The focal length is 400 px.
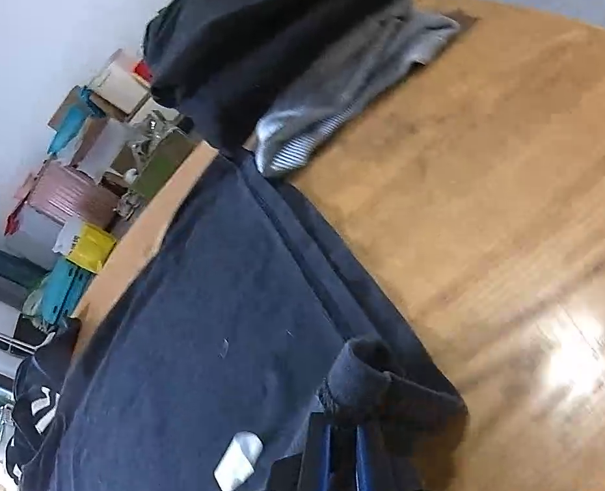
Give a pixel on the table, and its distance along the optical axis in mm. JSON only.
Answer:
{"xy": [593, 253], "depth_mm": 139}

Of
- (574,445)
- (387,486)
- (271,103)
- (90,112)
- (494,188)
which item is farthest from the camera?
(90,112)

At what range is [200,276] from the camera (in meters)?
0.353

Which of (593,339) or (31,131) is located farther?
(31,131)

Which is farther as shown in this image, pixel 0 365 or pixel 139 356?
pixel 0 365

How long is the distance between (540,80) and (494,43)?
0.248ft

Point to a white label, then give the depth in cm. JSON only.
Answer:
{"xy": [239, 470], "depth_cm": 20.0}

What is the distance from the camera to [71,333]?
0.601 metres

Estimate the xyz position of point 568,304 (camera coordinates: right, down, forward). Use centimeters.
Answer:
(10.9, 2.0, 13.7)

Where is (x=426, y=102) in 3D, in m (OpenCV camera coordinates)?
(0.089, -0.110, 0.276)

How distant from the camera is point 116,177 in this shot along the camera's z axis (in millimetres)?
2272

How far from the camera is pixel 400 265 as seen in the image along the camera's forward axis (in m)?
0.210

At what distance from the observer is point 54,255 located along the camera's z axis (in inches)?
104.27

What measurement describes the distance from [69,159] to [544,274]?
240.6 centimetres

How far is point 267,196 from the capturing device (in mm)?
336

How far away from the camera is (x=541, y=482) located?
106 mm

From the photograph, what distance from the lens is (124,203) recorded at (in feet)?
7.752

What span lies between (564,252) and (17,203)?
3.126 meters

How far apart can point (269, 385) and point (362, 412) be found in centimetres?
11.8
